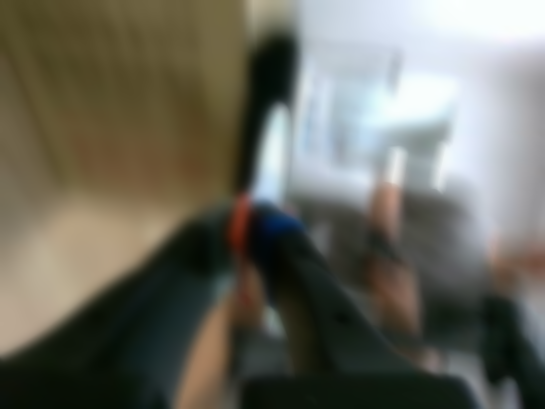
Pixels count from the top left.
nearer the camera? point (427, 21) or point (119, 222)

Going with point (119, 222).

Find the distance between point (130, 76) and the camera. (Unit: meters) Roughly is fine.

It's roughly 0.13m from the lens.

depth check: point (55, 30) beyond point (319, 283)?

Yes.

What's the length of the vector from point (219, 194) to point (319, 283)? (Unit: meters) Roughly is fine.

I'd say 0.09m.

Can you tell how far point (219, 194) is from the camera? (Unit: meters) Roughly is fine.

I'd estimate 0.15m.

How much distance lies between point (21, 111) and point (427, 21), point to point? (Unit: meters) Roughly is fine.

Estimated: 1.57m.

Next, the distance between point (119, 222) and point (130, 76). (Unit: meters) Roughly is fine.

About 0.08m apart.

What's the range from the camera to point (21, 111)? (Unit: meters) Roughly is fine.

It's roughly 0.14m from the lens.

